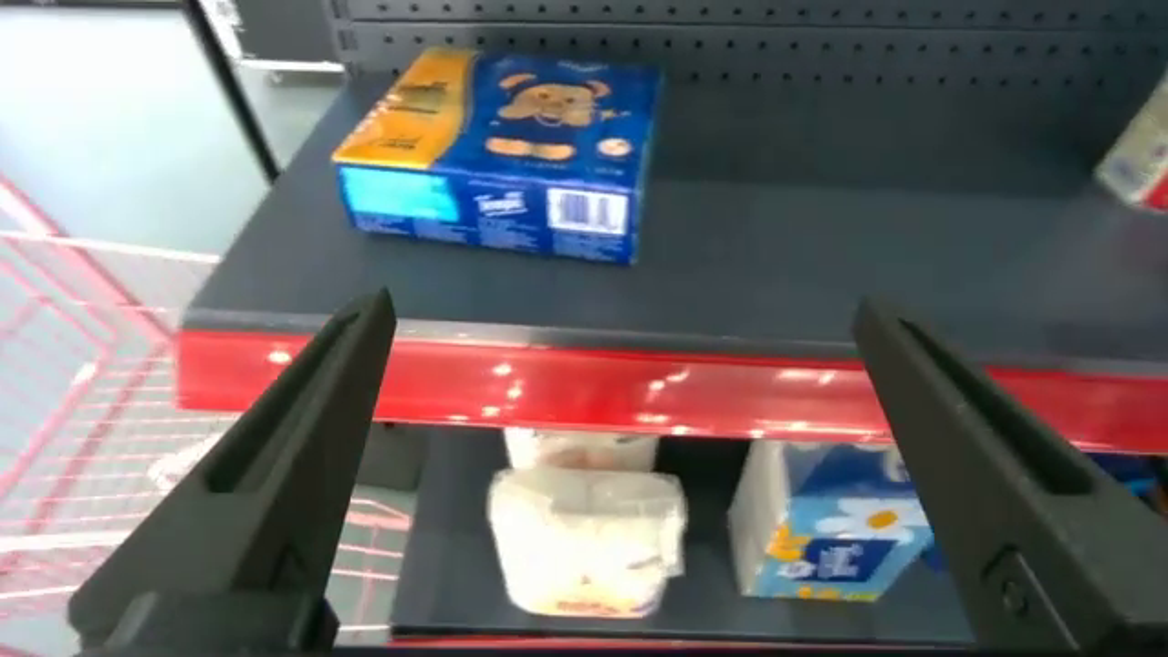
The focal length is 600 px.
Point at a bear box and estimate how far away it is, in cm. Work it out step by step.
Position in the image: (497, 159)
Opposite edges: (354, 129), (646, 167)
Size in the image = sqrt((646 - 354)**2 + (167 - 129)**2) = 294 px
Physical size ~ 16.1 cm
Depth = focal length * physical size / size in the image = 600 * 16.1 / 294 = 32.9 cm
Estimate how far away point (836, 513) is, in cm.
49.1
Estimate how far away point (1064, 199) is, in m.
0.38
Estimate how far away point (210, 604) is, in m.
0.06
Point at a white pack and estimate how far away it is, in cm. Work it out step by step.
Position in the image: (584, 537)
Opposite edges: (494, 539), (683, 546)
Size in the image = sqrt((683 - 494)**2 + (546 - 539)**2) = 189 px
Physical size ~ 16.6 cm
Depth = focal length * physical size / size in the image = 600 * 16.6 / 189 = 52.7 cm
